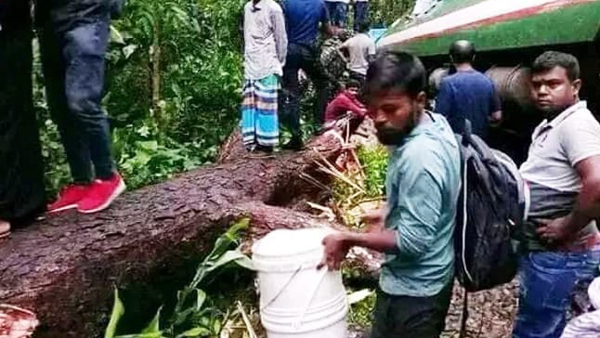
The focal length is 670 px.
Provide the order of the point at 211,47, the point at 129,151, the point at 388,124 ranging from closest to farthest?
the point at 388,124, the point at 129,151, the point at 211,47

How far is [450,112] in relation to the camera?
355 cm

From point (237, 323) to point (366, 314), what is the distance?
1.88 ft

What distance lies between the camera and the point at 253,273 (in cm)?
303

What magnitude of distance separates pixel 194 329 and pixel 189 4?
2.52 meters

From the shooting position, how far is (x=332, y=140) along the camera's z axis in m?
4.72

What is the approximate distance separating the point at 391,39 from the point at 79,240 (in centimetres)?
443

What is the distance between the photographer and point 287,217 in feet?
10.5

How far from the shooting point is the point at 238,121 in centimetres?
489

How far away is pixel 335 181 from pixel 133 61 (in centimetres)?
150

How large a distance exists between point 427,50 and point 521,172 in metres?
2.90

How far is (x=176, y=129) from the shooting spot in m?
4.59

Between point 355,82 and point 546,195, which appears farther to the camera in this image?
point 355,82

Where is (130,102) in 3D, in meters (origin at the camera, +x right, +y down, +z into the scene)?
(-1.05, -0.41, 4.19)

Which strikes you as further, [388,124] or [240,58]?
[240,58]

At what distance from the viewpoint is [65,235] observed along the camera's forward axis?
2512 mm

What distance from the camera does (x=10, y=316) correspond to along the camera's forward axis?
2155 millimetres

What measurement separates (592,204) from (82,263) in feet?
5.66

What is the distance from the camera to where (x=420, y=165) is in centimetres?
182

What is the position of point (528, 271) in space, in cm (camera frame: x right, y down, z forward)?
(76, 34, 222)

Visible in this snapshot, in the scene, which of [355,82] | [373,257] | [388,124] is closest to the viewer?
[388,124]

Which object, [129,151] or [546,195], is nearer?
[546,195]

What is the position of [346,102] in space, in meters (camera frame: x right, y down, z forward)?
(0.37, -0.52, 5.21)
